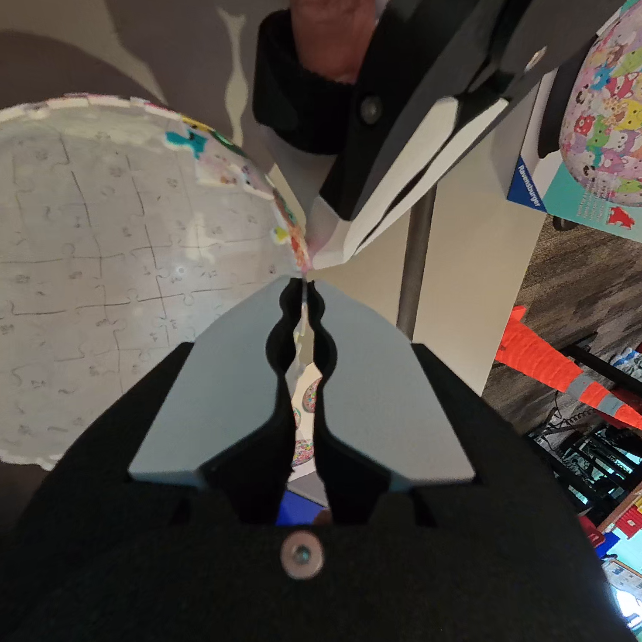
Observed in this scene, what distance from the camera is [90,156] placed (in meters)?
0.129

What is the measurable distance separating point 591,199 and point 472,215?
8.0 cm

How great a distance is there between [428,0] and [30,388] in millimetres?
164

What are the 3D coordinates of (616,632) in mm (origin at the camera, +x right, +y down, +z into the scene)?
(38, 40, 49)

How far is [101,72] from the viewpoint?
14.1 cm

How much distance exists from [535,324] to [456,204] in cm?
213.4

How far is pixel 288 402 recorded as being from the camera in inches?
3.06

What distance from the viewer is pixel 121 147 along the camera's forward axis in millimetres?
131

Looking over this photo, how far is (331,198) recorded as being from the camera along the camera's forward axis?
0.111 m

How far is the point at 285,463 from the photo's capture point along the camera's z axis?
0.079 metres

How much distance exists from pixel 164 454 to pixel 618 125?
1.040 feet

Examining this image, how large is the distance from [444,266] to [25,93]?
11.91 inches

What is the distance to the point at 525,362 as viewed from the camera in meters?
1.697

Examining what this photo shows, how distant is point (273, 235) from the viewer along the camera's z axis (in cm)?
11.8

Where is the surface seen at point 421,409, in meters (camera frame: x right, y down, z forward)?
(0.021, 0.019, 0.077)

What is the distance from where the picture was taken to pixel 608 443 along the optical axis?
4.333m

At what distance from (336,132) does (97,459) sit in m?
0.095

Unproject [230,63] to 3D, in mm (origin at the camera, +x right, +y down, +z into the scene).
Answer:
(-44, -123, 162)
